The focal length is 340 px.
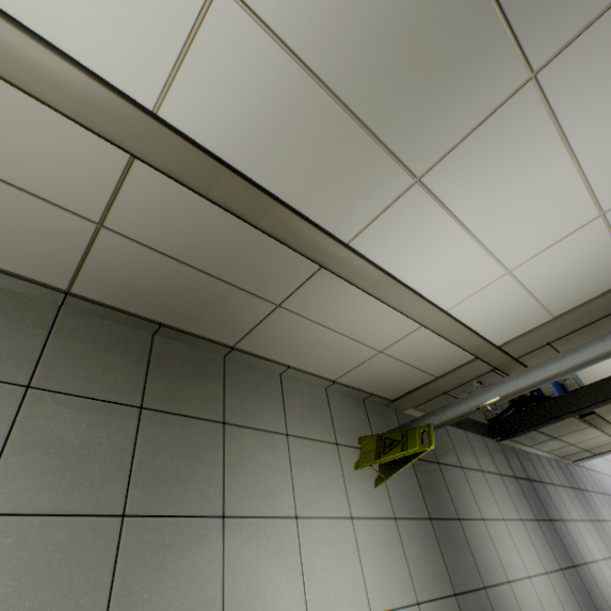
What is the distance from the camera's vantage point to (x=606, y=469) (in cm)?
895

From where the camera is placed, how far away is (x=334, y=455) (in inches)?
99.2

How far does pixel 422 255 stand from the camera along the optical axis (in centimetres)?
192

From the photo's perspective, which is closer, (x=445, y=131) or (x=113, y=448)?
(x=445, y=131)

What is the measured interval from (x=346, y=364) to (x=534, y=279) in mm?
1377

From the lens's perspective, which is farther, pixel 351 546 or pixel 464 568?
pixel 464 568

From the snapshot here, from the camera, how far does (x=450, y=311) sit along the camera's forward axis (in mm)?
2364

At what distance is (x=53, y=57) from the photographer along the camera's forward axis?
100cm

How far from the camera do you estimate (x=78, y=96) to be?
1082 mm

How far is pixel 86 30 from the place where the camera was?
1008mm

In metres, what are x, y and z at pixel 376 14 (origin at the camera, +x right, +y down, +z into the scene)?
(0.22, -0.90, 1.10)

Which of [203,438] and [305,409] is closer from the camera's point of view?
[203,438]

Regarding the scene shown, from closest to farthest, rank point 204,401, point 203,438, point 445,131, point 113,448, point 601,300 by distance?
1. point 445,131
2. point 113,448
3. point 203,438
4. point 204,401
5. point 601,300

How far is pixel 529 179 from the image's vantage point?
165cm

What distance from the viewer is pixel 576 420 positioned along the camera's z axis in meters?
4.73

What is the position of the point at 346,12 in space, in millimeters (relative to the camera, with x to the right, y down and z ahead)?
(121, -894, 1080)

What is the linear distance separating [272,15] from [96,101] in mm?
616

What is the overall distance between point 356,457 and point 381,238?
1789 millimetres

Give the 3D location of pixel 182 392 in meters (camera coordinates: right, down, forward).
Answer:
(-0.72, 0.52, 1.96)

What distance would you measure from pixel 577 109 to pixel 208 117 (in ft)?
4.74

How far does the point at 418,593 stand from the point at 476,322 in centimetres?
192

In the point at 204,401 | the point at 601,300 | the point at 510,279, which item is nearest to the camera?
the point at 204,401

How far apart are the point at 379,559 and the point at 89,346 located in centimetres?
226
